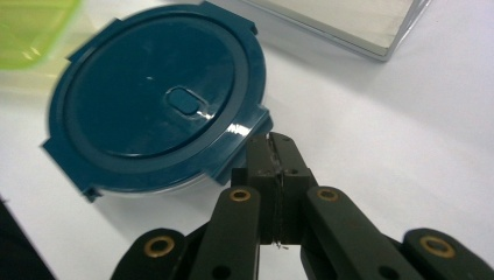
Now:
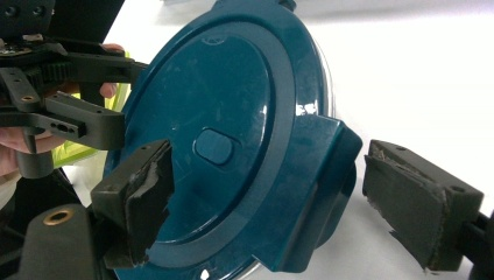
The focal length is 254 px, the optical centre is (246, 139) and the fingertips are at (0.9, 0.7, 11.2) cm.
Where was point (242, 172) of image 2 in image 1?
[202, 122]
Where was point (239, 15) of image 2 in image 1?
[219, 21]
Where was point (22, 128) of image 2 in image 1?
out of view
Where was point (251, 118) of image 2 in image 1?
[215, 92]
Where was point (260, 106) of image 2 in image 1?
[223, 87]
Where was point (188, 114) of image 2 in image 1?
[163, 72]
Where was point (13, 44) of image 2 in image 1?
out of view
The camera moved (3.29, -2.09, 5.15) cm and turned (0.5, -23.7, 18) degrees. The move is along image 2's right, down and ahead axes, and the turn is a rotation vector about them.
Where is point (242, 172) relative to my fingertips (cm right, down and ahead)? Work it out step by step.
Match in image 1: (202, 122)
Lens distortion: small
Corrected for the turn = (202, 122) rotated by (-0.5, 23.7, -18) degrees = (304, 122)
Disparity in x = 304 - 242 = 62 px
Pixels from centre = 304 - 246 = 58 px
Depth = (focal length × move right - pixels from centre × move ahead) / disparity = (254 × 3.29 - 58 × 5.15) / 62 = (835.66 - 298.7) / 62 = 536.96 / 62 = 8.7 cm
Right of the camera = (x - centre x) × depth / focal length = (242 - 246) × 8.7 / 254 = -0.1 cm
Down from the camera = (y - centre y) × depth / focal length = (172 - 139) × 8.7 / 254 = 1.1 cm
Offset = (right, down, depth) - fingertips = (-0.1, 1.1, 8.7) - (0.9, 0.7, 11.2) = (-1.0, 0.4, -2.5) cm
If I closed now, would that point be between the fingertips? maybe
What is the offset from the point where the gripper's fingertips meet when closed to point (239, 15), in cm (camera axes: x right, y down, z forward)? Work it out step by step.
Match in image 1: (219, 21)
Lens distortion: small
Corrected for the turn = (219, 21) rotated by (-0.5, 23.7, -18) degrees = (288, 20)
Disparity in x = 288 - 239 = 49 px
Pixels from centre = 288 - 246 = 42 px
Depth = (focal length × move right - pixels from centre × move ahead) / disparity = (254 × 3.29 - 42 × 5.15) / 49 = (835.66 - 216.3) / 49 = 619.36 / 49 = 12.6 cm
Right of the camera = (x - centre x) × depth / focal length = (239 - 246) × 12.6 / 254 = -0.3 cm
Down from the camera = (y - centre y) × depth / focal length = (15 - 139) × 12.6 / 254 = -6.2 cm
Offset = (right, down, depth) - fingertips = (-0.3, -6.2, 12.6) - (0.9, 0.7, 11.2) = (-1.2, -6.9, 1.4) cm
If I closed now, would that point be between the fingertips? no
